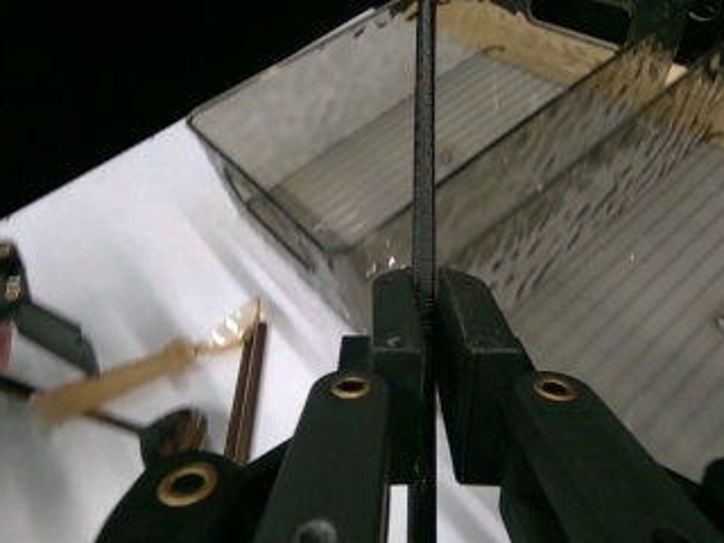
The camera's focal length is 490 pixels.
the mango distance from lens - Mango not visible.
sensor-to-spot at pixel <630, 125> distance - 21.8 cm.
